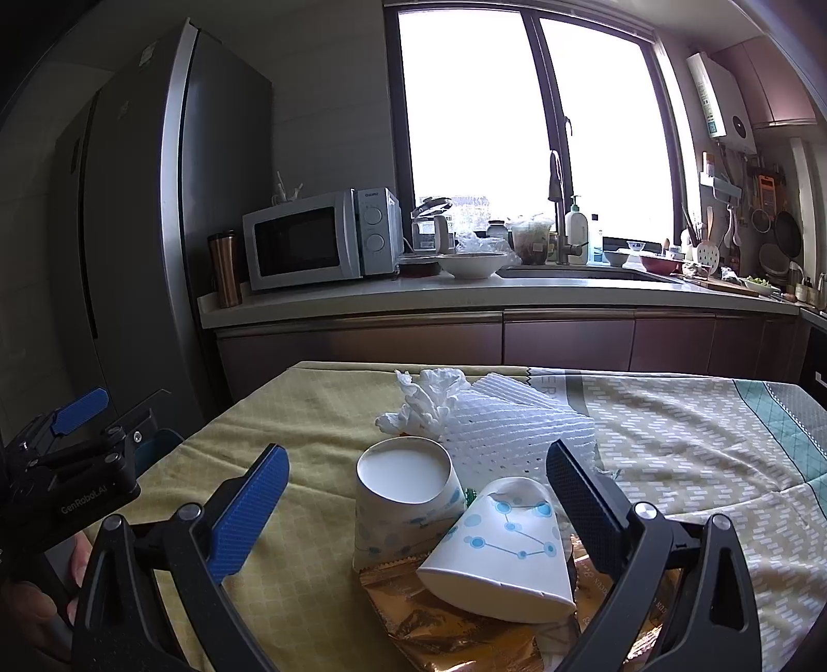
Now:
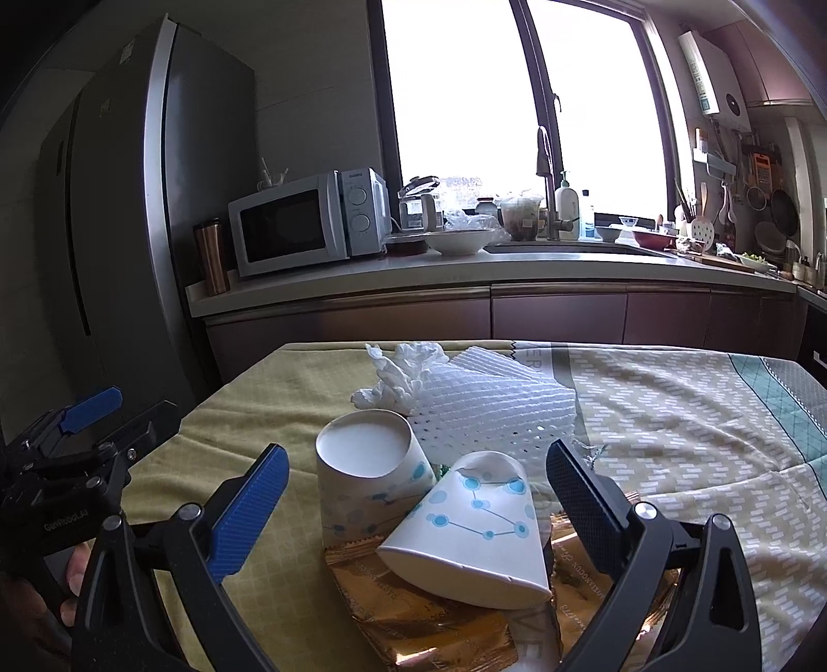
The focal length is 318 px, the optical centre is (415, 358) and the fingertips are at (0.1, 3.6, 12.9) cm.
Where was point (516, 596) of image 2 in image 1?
[544, 610]
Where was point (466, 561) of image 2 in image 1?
[504, 579]
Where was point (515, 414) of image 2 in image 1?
[540, 442]
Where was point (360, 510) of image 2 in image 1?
[396, 534]
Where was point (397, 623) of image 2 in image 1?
[432, 639]
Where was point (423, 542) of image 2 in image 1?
[461, 563]
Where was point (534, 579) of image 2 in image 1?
[562, 594]
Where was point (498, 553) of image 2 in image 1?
[530, 571]
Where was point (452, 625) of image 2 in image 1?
[484, 639]
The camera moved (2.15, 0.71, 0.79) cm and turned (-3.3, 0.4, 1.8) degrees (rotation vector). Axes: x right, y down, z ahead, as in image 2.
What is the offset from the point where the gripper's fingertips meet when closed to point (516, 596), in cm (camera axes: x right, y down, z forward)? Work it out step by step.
In image 1: (544, 610)
Lens distortion: too large to triangulate
Depth ~ 11.1 cm
Right of the camera ~ 4.6 cm
Down from the camera ~ 11.0 cm
Offset = (right, down, depth) - fingertips = (4.6, 11.0, 11.1) - (0.1, 3.6, 12.9) = (4.5, 7.4, -1.8) cm
Would the fingertips close on that exact spot? no
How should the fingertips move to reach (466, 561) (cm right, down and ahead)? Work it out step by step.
In image 1: (504, 579)
Lens distortion: too large to triangulate
Depth ~ 11.7 cm
Right of the camera ~ 2.2 cm
Down from the camera ~ 8.8 cm
Offset = (right, down, depth) - fingertips = (2.2, 8.8, 11.7) - (0.1, 3.6, 12.9) = (2.1, 5.2, -1.2) cm
Would the fingertips close on that exact spot? no
